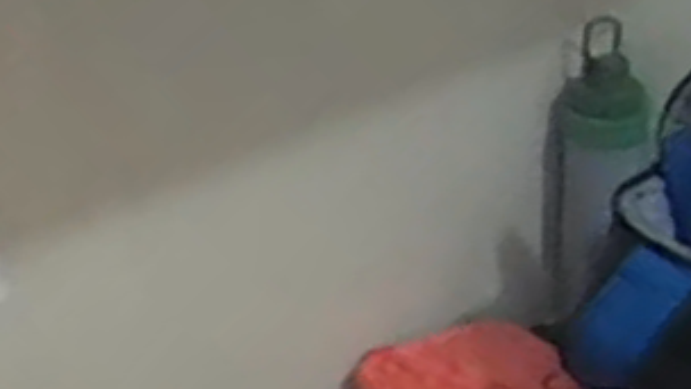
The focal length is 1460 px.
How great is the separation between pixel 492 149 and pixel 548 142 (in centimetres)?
5.6

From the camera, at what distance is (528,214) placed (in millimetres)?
1440

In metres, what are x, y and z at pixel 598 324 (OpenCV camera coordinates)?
(0.183, 0.093, 1.045)

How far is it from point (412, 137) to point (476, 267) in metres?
0.157

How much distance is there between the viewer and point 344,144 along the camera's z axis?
143.1cm

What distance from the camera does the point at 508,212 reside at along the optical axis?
4.729 ft

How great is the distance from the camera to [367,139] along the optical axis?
4.675 feet

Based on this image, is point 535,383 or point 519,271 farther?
point 519,271

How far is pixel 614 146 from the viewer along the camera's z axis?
4.296ft

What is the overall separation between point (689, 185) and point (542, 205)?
0.302 metres

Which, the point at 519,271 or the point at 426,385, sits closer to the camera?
the point at 426,385

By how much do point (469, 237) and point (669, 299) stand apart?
1.463 feet

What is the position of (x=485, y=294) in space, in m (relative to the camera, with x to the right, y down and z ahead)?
(0.143, 0.103, 1.492)

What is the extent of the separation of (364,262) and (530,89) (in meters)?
0.260

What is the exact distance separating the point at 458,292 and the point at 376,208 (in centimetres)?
12.3

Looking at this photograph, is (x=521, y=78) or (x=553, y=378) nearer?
(x=553, y=378)

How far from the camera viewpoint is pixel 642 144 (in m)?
1.274

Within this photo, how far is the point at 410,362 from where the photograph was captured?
1.239 meters

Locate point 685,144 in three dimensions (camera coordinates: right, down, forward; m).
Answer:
(0.263, -0.039, 1.119)

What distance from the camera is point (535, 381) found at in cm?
120.2

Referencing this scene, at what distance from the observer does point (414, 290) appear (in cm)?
149.3
